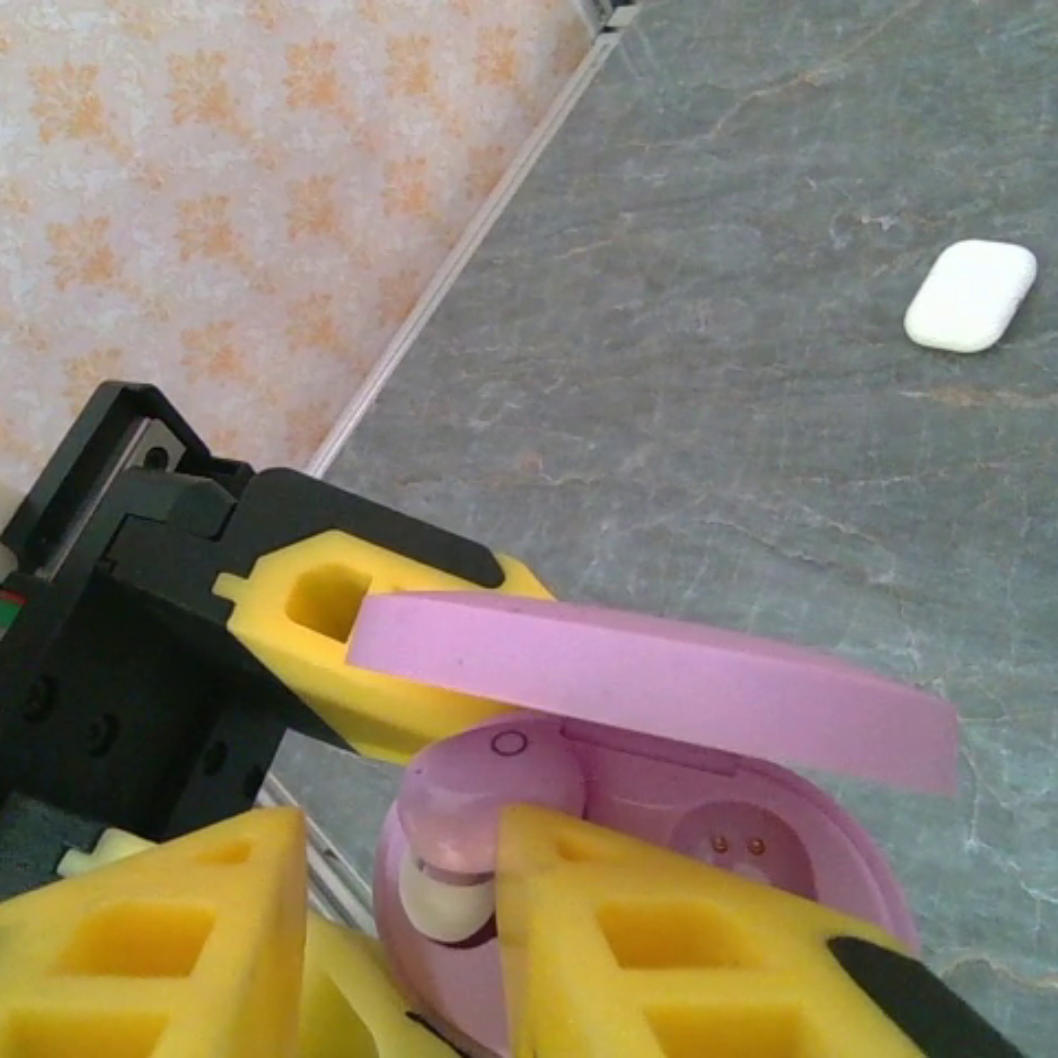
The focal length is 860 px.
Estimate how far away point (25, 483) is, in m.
0.643
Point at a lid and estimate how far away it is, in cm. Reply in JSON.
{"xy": [732, 693], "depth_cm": 6.8}
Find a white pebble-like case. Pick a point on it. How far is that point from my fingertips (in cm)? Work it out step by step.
Where the fingertips would meet: at (404, 845), depth ≈ 9.3 cm
White pebble-like case: at (973, 292), depth ≈ 42.2 cm
Forward = object depth - fingertip depth = 42.2 - 9.3 = 32.9 cm
Right of the fingertips ≈ 28.2 cm
Down from the fingertips ≈ -14.9 cm
Straight-line distance = sqrt(forward^2 + right^2 + down^2) = sqrt(32.9^2 + 28.2^2 + (-14.9)^2) = 45.8 cm
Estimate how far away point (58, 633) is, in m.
0.119
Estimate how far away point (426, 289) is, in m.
0.794
